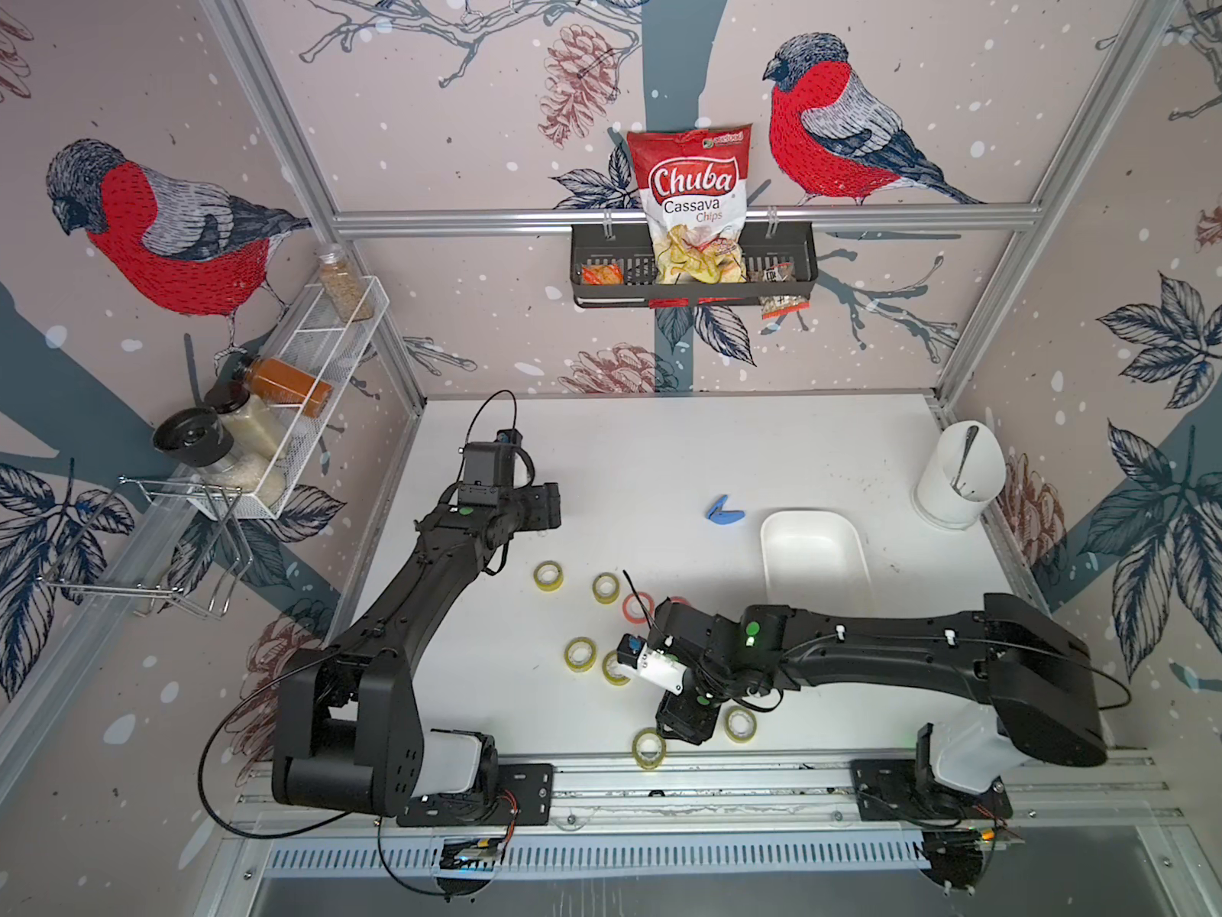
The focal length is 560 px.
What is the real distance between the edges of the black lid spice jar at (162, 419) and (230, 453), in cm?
7.6
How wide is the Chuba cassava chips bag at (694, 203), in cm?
16.3
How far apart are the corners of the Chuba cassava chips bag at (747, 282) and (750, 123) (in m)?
0.225
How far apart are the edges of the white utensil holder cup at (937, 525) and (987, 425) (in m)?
0.193
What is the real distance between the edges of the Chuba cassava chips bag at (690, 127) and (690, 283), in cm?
22.0
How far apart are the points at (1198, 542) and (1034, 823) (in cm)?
41.7
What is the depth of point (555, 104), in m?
0.838
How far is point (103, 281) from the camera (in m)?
0.597
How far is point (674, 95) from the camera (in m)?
0.838
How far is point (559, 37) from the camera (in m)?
0.776
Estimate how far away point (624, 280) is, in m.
0.938
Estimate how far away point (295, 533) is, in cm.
87.9
